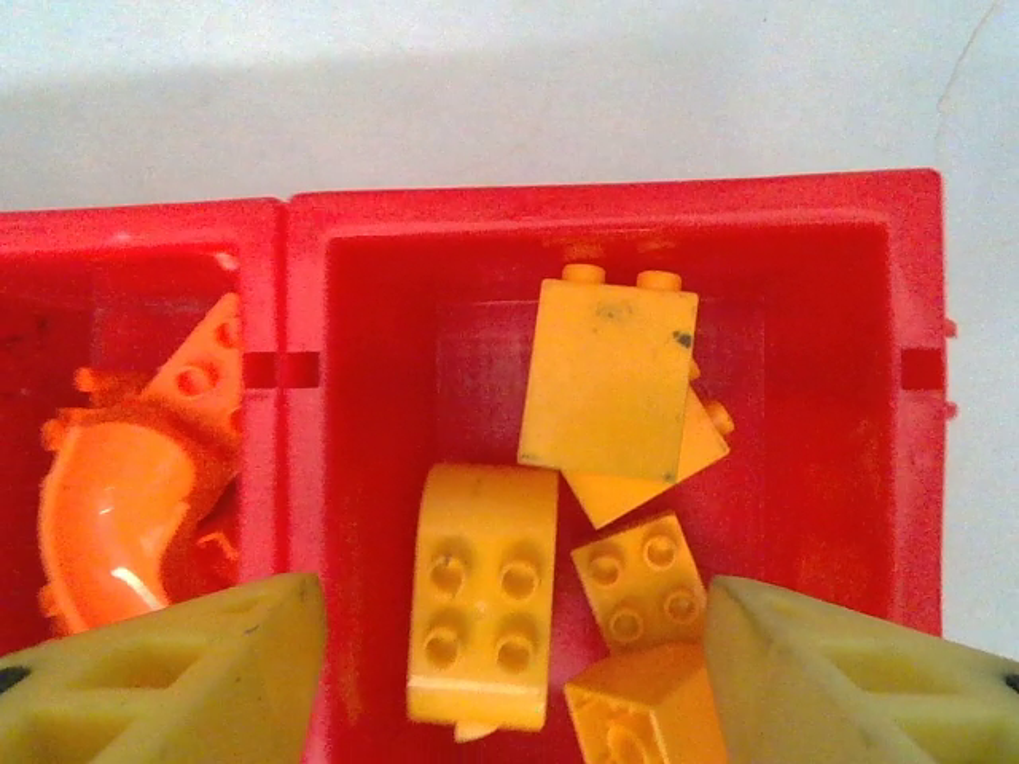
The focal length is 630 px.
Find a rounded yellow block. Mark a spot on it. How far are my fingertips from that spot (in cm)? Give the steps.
Where the fingertips would meet: pixel (515, 605), depth ~ 9.4 cm
Rounded yellow block: pixel (486, 597), depth ~ 13.6 cm
Ahead = object depth - fingertip depth = 13.6 - 9.4 = 4.2 cm
Right of the fingertips ~ -0.6 cm
Down from the fingertips ~ 1.3 cm
Total distance = sqrt(ahead**2 + right**2 + down**2) = sqrt(4.2**2 + (-0.6)**2 + 1.3**2) = 4.4 cm
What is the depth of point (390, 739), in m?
0.146
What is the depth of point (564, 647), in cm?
18.8
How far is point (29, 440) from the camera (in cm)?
18.0
